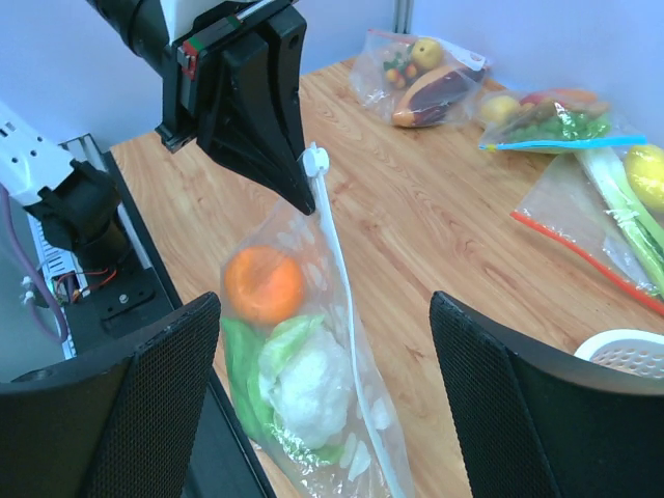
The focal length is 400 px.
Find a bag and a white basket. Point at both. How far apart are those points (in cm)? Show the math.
Bag: at (416, 82), depth ≈ 75.7 cm
White basket: at (633, 352), depth ≈ 38.4 cm
Difference across the image ≈ 43.3 cm
Depth difference = 75.7 − 38.4 = 37.3 cm
Total distance = √(difference across the image² + depth difference²) = √(43.3² + 37.3²) = 57.2 cm
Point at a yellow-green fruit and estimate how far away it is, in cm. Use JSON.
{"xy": [644, 161], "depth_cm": 56.6}
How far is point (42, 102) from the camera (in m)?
0.658
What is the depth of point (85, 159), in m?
0.690
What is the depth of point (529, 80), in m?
0.756
